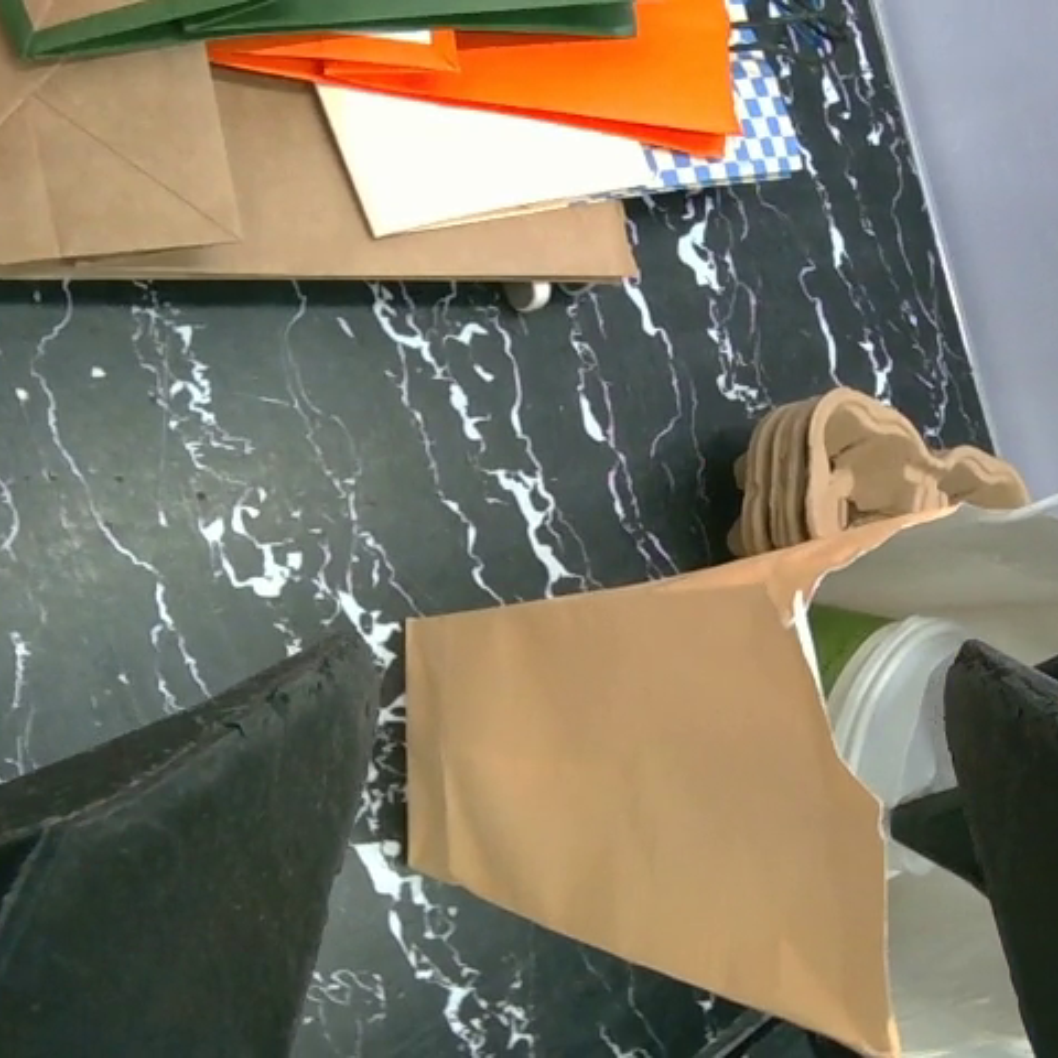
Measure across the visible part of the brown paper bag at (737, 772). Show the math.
Real size ≈ 13.0 cm
Edges: (673, 974), (810, 546)
Size in pixels = sqrt((810 - 673)^2 + (974 - 546)^2) = 449 px
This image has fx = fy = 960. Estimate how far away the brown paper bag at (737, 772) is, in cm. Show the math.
Distance = focal length * real size / size in pixels = 960 * 13.0 / 449 = 27.8 cm
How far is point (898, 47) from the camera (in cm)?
72.4
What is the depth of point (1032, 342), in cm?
73.0
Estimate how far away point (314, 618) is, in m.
0.409
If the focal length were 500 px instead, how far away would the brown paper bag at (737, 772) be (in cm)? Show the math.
Distance = focal length * real size / size in pixels = 500 * 13.0 / 449 = 14.5 cm
